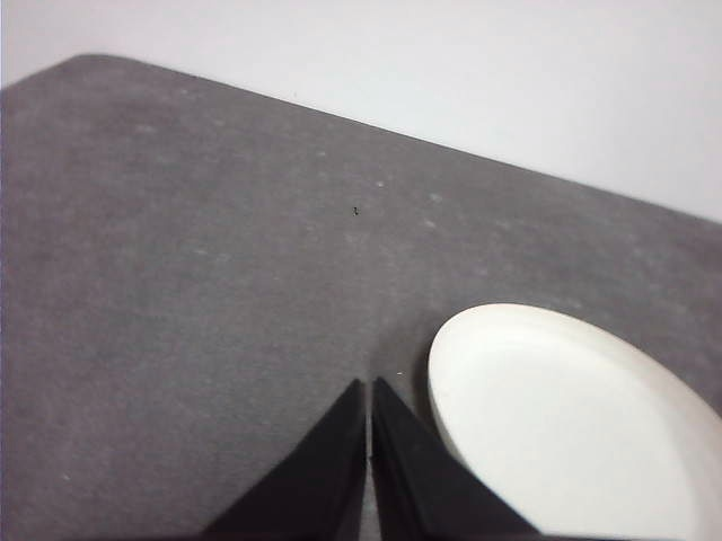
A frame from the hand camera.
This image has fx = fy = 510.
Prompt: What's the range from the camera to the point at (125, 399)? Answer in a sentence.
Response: Its depth is about 9.5 inches.

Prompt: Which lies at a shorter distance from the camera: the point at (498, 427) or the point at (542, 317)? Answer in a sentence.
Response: I'd say the point at (498, 427).

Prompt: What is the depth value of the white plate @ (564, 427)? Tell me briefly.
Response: Roughly 12.4 inches from the viewpoint.

